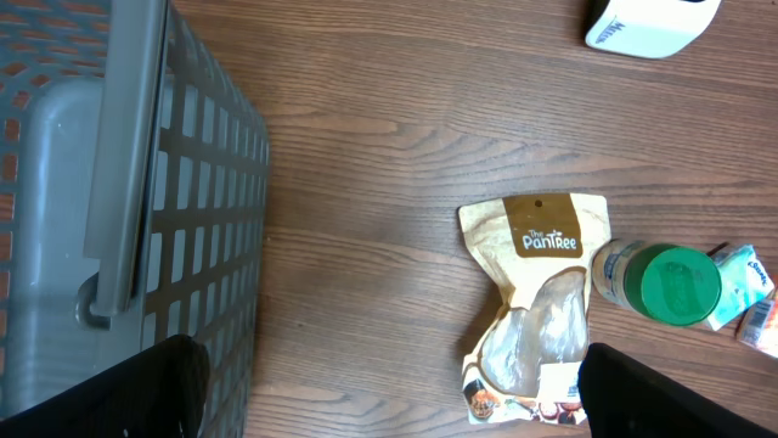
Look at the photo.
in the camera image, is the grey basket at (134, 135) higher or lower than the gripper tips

Higher.

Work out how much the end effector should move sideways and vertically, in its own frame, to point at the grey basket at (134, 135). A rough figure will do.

Left: 8 cm, up: 4 cm.

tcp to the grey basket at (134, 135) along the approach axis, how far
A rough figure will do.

6 cm.

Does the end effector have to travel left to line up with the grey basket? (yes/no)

Yes.

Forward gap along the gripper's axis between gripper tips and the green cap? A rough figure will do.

20 cm.

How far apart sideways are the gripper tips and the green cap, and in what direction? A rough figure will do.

Right: 23 cm.

